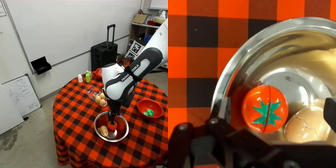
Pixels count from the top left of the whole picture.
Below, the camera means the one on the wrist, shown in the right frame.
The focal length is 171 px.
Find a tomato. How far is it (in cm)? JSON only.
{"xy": [258, 112], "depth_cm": 20.3}
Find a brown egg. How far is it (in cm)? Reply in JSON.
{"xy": [306, 126], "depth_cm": 21.8}
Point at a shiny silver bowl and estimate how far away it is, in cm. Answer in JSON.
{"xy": [300, 23], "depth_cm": 16.8}
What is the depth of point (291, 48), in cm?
20.0
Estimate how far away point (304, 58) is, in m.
0.215
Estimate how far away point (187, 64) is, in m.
0.226
